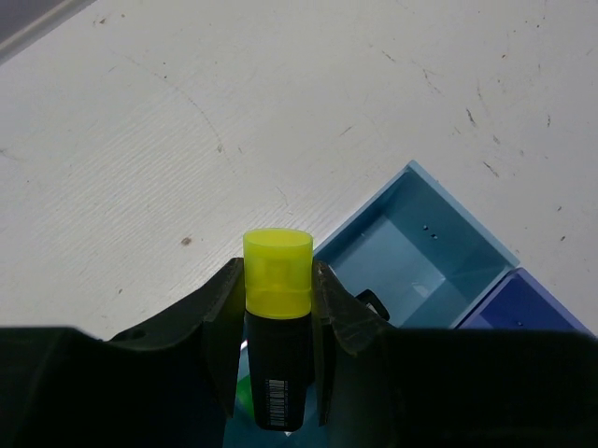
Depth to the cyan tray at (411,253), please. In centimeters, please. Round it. Around 25 cm.
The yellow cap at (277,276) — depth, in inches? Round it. The depth is 5 in.
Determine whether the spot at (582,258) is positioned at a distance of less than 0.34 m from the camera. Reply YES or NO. YES.
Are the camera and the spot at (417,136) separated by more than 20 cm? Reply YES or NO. YES.
